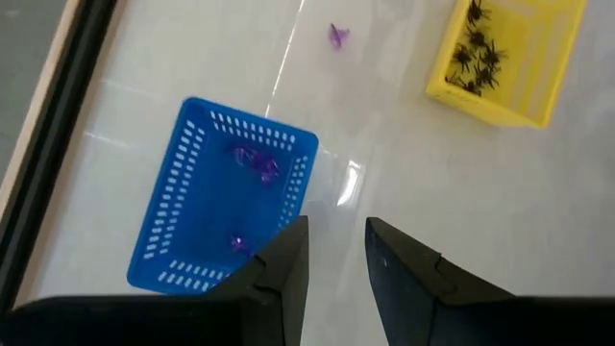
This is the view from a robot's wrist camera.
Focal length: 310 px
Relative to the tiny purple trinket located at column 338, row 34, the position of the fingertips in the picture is lower.
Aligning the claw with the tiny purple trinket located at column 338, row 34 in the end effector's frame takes 1.8 centimetres right and 8.4 centimetres up.
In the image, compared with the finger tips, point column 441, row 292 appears lower.
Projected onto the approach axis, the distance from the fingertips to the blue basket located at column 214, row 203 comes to 17.2 centimetres.
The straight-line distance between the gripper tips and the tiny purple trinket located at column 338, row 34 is 27.1 centimetres.
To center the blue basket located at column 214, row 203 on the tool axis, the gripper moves 10.2 centimetres left and 7.0 centimetres down.
